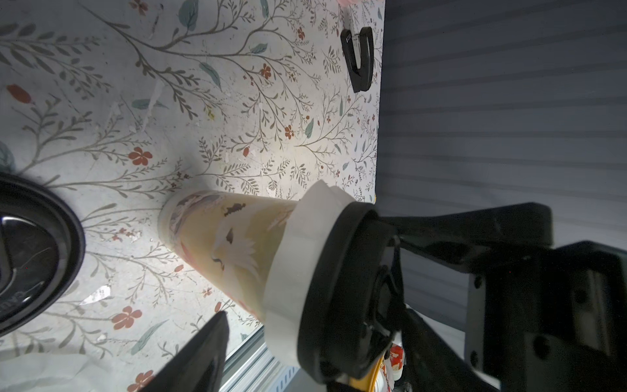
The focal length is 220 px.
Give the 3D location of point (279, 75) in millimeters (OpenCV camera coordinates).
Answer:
(-42, -143, 280)

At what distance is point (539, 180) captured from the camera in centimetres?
48.7

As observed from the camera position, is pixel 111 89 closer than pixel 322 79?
Yes

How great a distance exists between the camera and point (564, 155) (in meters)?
0.458

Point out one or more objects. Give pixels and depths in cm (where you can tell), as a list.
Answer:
- black round plastic lid (339, 288): 7.8 cm
- white paper sheet (298, 258)
- orange-red paper cup (217, 244): 12.5 cm

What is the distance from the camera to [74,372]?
0.515 ft

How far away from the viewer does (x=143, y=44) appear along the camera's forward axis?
0.164m

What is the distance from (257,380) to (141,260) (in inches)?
10.36

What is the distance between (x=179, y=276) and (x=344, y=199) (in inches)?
7.64

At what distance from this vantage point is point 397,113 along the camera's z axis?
2.014 feet

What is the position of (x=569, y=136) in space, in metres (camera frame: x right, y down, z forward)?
(0.525, -0.114, 0.448)

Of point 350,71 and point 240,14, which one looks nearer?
point 240,14

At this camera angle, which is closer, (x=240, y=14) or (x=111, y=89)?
(x=111, y=89)

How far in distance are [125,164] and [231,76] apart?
124 millimetres

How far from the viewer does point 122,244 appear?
0.170 metres

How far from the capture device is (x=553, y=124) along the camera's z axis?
1.499ft

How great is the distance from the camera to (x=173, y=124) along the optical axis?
0.615 feet

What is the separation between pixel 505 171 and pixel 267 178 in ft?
1.839
